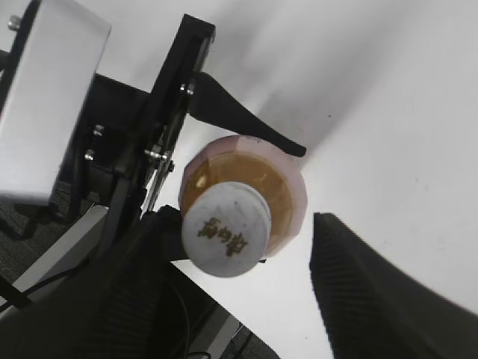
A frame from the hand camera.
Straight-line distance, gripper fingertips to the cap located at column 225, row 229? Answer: about 9mm
